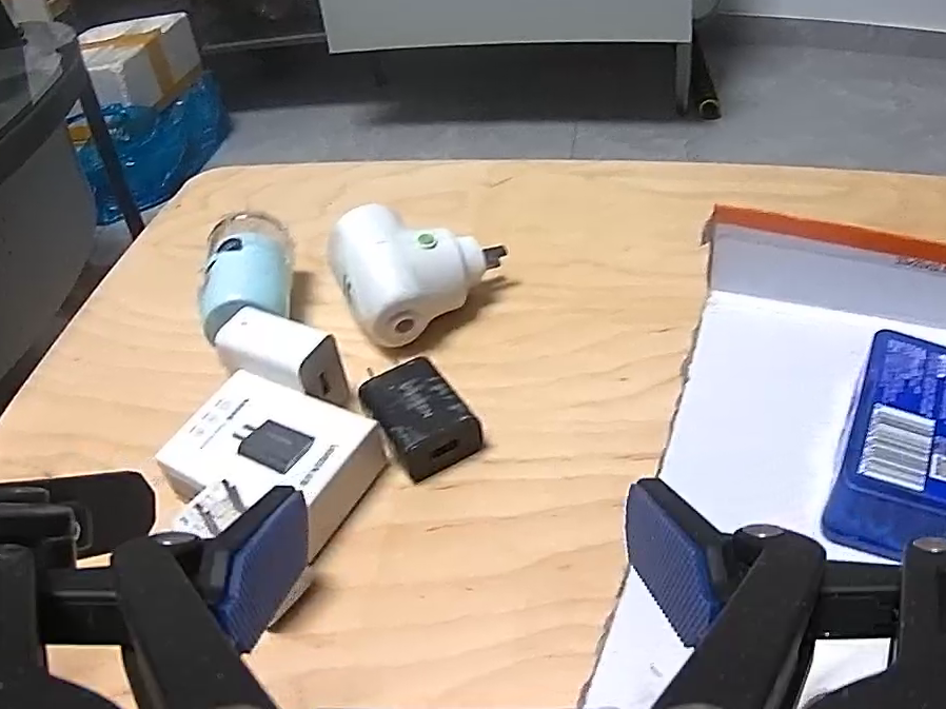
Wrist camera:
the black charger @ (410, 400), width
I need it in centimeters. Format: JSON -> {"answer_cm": 3.2}
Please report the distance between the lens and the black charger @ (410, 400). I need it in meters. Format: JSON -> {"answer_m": 0.306}
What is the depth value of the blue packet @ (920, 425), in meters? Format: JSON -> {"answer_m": 0.245}
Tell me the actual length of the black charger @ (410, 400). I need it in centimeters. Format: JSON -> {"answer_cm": 4.7}
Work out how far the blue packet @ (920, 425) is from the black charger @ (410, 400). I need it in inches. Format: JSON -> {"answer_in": 7.6}
